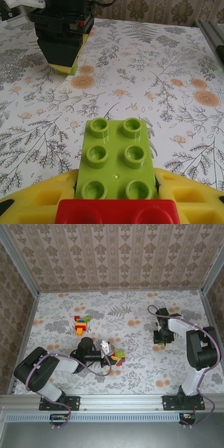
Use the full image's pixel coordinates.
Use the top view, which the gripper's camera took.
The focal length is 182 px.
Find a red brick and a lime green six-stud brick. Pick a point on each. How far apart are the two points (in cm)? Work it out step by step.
Red brick: pixel (117, 212), depth ≈ 5.3 cm
Lime green six-stud brick: pixel (117, 156), depth ≈ 8.0 cm
Gap across the image ≈ 1.0 cm
Depth gap = 8.0 − 5.3 = 2.7 cm
Straight-line distance = √(gap across the image² + depth gap²) = √(1.0² + 2.7²) = 2.9 cm
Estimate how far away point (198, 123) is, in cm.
24.6
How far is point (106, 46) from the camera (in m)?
0.415
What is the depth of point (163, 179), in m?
0.077
